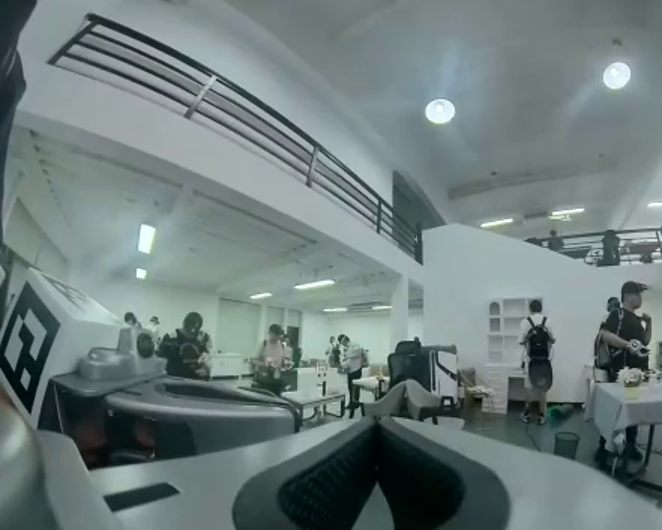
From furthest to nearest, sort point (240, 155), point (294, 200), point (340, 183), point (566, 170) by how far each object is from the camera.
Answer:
point (566, 170), point (340, 183), point (294, 200), point (240, 155)

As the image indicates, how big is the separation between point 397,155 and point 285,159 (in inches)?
139.68

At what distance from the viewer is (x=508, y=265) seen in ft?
12.563

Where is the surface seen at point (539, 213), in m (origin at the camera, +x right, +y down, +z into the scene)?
(7.458, -2.250, 6.359)

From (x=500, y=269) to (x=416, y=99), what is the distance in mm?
4071

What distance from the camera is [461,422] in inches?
60.94

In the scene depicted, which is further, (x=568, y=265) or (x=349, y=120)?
(x=349, y=120)

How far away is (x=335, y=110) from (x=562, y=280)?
555.3 cm

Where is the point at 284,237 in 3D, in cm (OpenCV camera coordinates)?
(-77.4, -45.4, 387.5)

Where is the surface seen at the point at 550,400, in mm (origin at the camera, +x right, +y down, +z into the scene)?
(3863, 2285, 2444)

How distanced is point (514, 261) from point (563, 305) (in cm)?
132.0

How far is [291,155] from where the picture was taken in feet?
10.072

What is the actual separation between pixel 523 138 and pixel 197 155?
7240 mm

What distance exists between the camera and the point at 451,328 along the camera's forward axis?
13.802 feet

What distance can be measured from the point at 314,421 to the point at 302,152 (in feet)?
12.621

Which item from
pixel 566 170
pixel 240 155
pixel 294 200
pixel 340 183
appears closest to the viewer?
pixel 240 155

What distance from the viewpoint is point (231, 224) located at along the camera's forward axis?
140.55 inches

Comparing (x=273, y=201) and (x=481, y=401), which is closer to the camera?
(x=273, y=201)

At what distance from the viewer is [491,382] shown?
9.934 feet

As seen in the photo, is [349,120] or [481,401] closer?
[481,401]

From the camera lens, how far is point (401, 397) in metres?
1.742

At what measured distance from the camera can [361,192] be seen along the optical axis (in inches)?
158.97

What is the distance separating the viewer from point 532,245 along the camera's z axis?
143.09 inches
